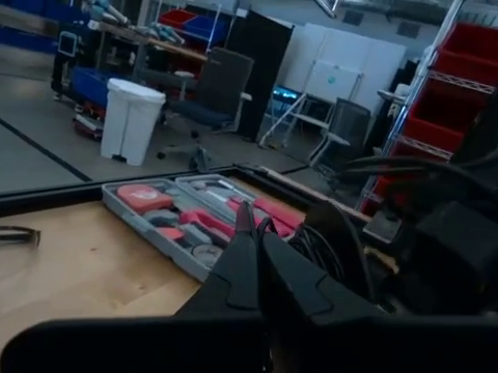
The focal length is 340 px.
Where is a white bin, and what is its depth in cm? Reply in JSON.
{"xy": [133, 120], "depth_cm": 259.0}
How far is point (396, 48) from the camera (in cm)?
386.5
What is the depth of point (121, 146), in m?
2.69
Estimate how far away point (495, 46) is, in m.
1.48
